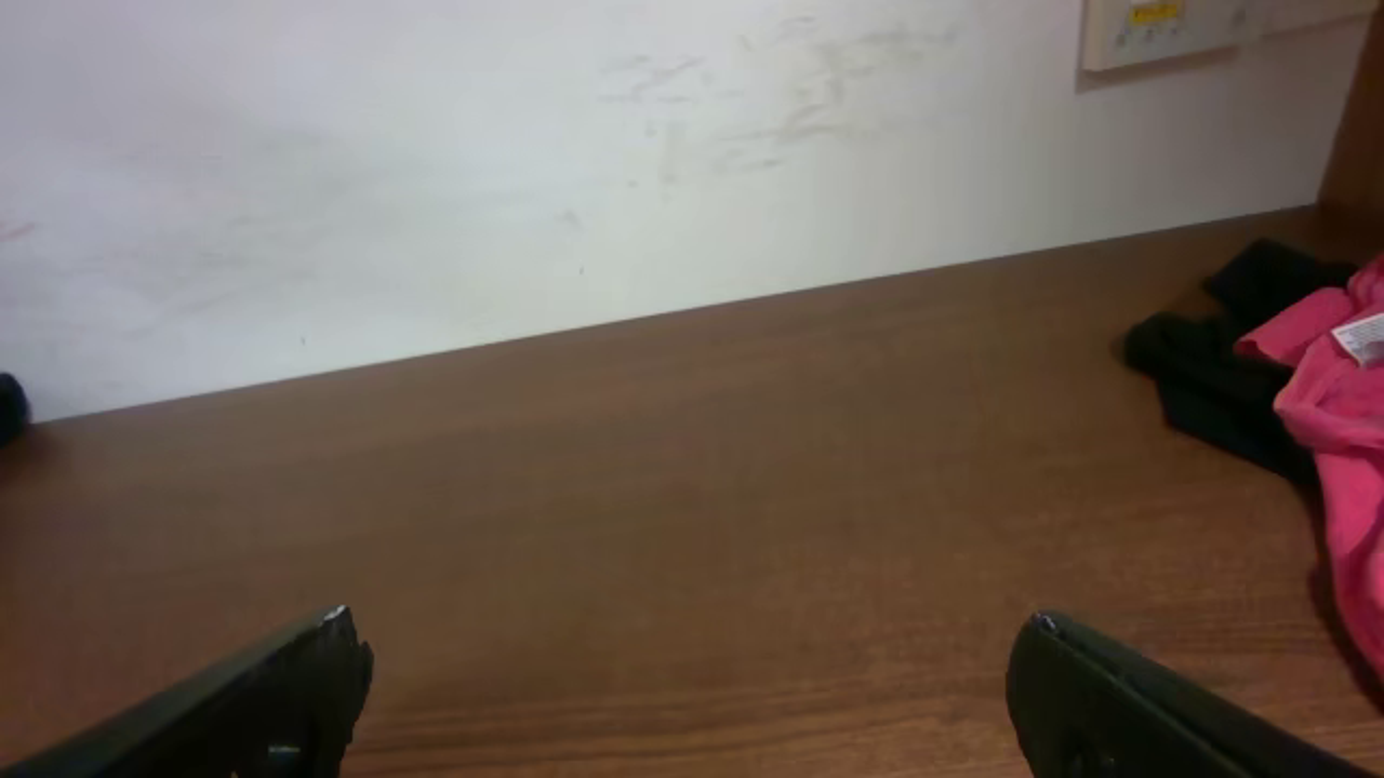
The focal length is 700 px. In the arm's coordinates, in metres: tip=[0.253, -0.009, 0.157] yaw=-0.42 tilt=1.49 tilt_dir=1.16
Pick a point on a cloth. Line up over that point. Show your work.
Cloth: pixel (1218, 387)
Going straight down, the gripper lands: below the picture
Error right in the picture ≈ 0.262 m
Error up in the picture ≈ 0.259 m
Picture right, in the arm's axes = (cos(yaw), sin(yaw)) = (cos(-0.42), sin(-0.42)) = (0.913, -0.408)
Picture up, in the arm's axes = (-sin(yaw), cos(yaw)) = (0.408, 0.913)
Move = error right * picture right + error up * picture up = 0.262 * (0.913, -0.408) + 0.259 * (0.408, 0.913) = (0.345, 0.130) m
New position = tip + move = (0.253, -0.009) + (0.345, 0.130) = (0.598, 0.121) m
Length of the move = sqrt(0.345^2 + 0.130^2) = 0.369 m
Lined up to begin with (within 0.02 m)? 0.369 >= 0.02, so no
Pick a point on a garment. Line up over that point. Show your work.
Garment: pixel (1328, 403)
Going straight down, the gripper lands: below the picture
Error right in the picture ≈ 0.291 m
Error up in the picture ≈ 0.226 m
Picture right, in the arm's axes = (cos(yaw), sin(yaw)) = (cos(-0.42), sin(-0.42)) = (0.913, -0.408)
Picture up, in the arm's axes = (-sin(yaw), cos(yaw)) = (0.408, 0.913)
Move = error right * picture right + error up * picture up = 0.291 * (0.913, -0.408) + 0.226 * (0.408, 0.913) = (0.358, 0.088) m
New position = tip + move = (0.253, -0.009) + (0.358, 0.088) = (0.611, 0.079) m
Length of the move = sqrt(0.358^2 + 0.088^2) = 0.369 m
Lined up to begin with (within 0.02 m)? 0.369 >= 0.02, so no
